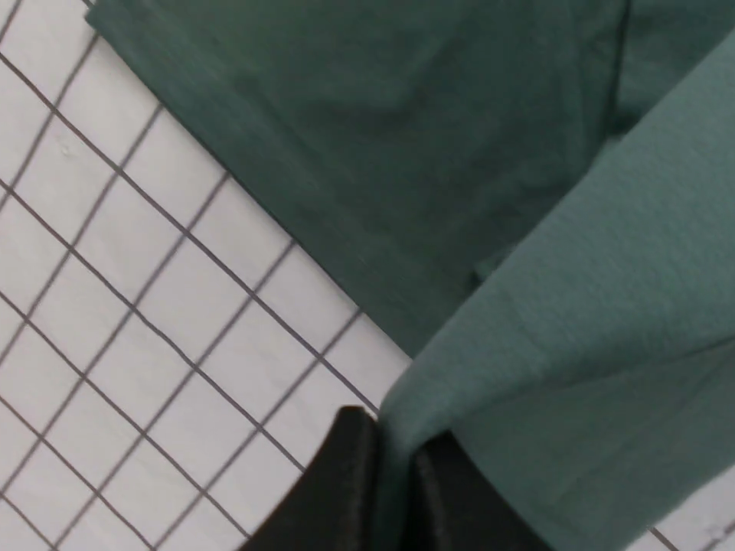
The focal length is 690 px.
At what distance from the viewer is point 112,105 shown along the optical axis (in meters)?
0.31

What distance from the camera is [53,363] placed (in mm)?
346

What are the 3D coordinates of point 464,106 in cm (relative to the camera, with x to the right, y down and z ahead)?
(3.6, -6.4, 26.1)

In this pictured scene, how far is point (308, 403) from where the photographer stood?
1.011 ft

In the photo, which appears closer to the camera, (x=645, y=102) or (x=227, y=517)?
(x=645, y=102)

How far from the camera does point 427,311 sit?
11.11 inches

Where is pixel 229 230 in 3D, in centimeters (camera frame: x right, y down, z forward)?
(-6.0, -2.0, 30.3)

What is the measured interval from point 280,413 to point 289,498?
0.762 ft

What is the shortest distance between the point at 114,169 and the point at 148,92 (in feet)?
0.13

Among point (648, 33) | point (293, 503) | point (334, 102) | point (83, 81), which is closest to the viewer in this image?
point (293, 503)

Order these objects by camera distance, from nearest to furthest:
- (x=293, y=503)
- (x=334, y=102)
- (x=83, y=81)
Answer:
(x=293, y=503), (x=334, y=102), (x=83, y=81)

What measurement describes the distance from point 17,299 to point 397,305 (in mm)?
194

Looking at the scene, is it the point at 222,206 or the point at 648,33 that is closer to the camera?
the point at 648,33

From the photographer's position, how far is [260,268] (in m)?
0.30

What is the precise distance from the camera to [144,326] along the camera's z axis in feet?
1.07

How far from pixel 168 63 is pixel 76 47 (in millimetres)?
47

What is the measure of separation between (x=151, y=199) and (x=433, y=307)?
135mm

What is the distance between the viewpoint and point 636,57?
0.24 meters

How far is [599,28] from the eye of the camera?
0.24 metres

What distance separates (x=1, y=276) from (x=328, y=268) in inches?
6.81

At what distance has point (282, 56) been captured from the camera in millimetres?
277

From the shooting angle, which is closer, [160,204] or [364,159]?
[364,159]

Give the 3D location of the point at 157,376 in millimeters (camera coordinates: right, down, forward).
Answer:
(-100, 48, 330)
